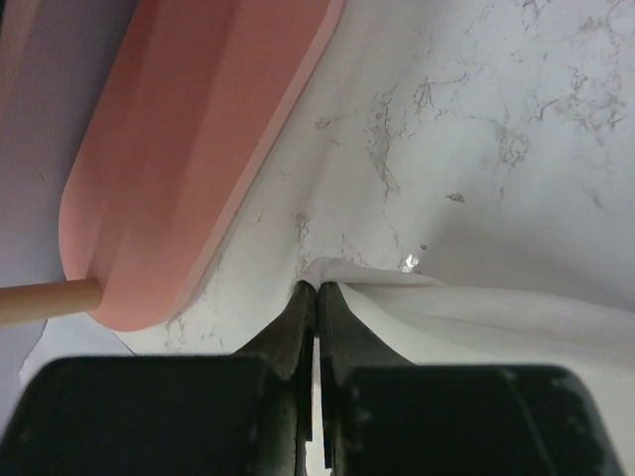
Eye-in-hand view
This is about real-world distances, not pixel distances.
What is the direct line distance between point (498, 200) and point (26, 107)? 386 millimetres
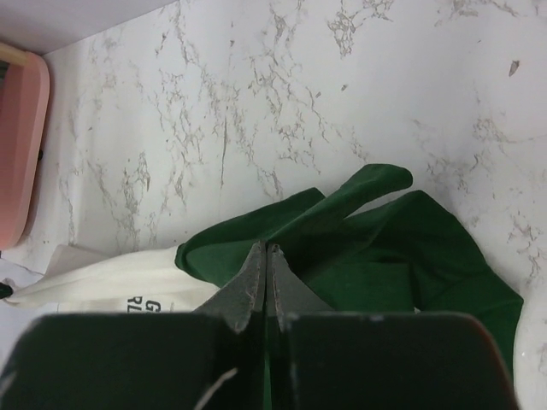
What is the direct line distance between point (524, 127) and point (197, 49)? 386 millimetres
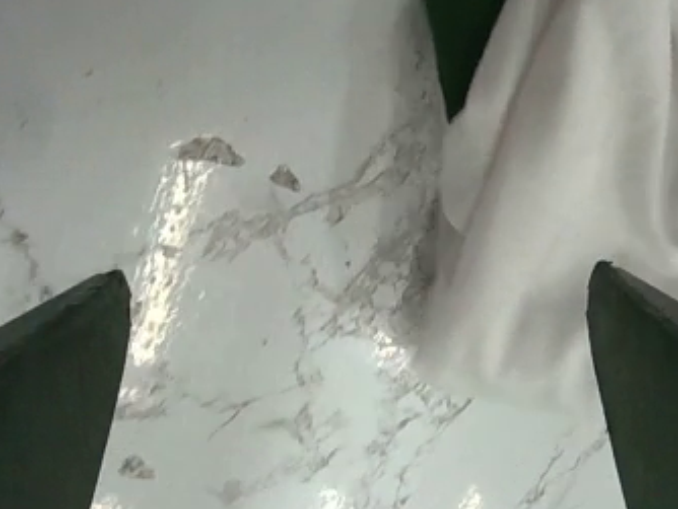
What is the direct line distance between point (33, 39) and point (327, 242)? 90 millimetres
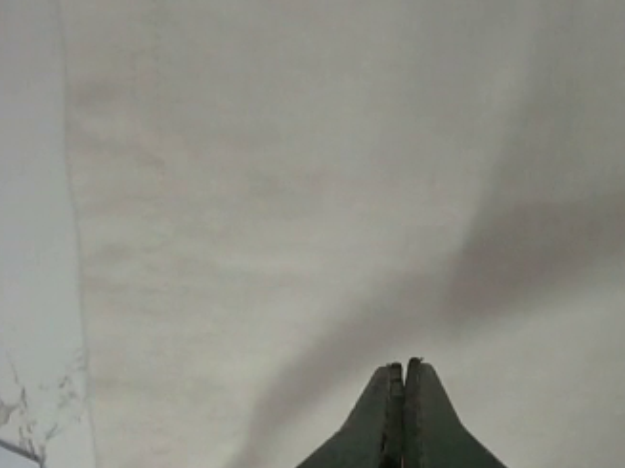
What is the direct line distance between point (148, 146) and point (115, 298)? 46 millimetres
